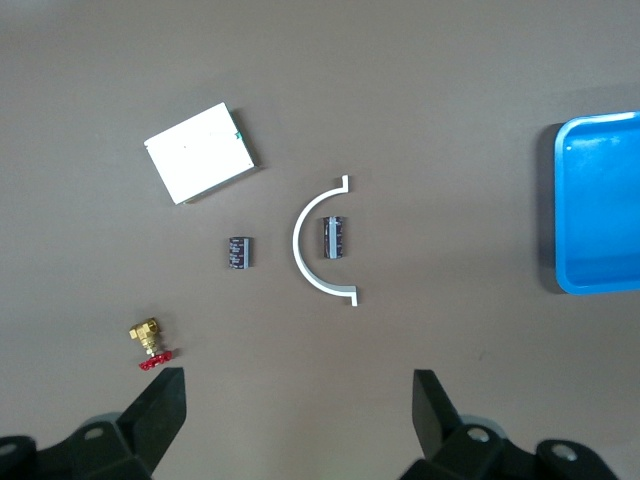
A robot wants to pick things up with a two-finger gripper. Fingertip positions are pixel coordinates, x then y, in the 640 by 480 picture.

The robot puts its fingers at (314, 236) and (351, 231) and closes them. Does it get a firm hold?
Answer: Yes

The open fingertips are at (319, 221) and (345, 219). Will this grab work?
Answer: Yes

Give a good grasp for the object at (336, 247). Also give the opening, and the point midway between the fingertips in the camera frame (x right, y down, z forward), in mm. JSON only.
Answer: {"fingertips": [[318, 236], [346, 236]], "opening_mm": 44, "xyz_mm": [15, -13, 601]}

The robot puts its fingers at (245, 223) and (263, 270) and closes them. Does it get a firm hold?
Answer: No

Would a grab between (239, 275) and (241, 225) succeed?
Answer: Yes

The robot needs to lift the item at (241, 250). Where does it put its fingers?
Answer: [[227, 250], [256, 251]]

